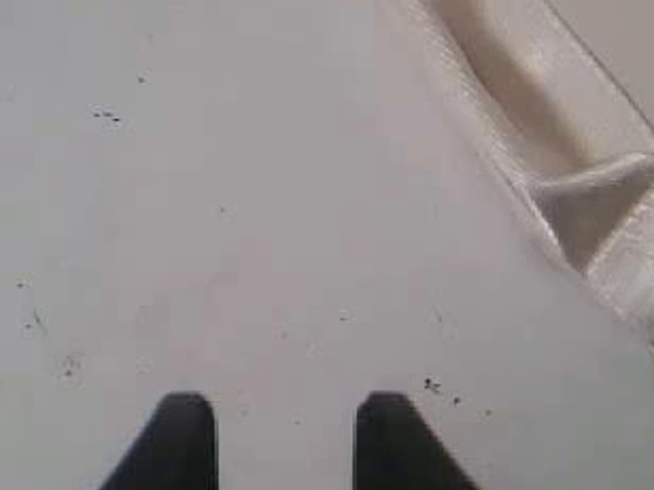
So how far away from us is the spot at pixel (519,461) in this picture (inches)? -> roughly 9.2 inches
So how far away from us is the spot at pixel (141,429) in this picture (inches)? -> roughly 4.1 inches
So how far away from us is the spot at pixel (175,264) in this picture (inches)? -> roughly 10.8 inches
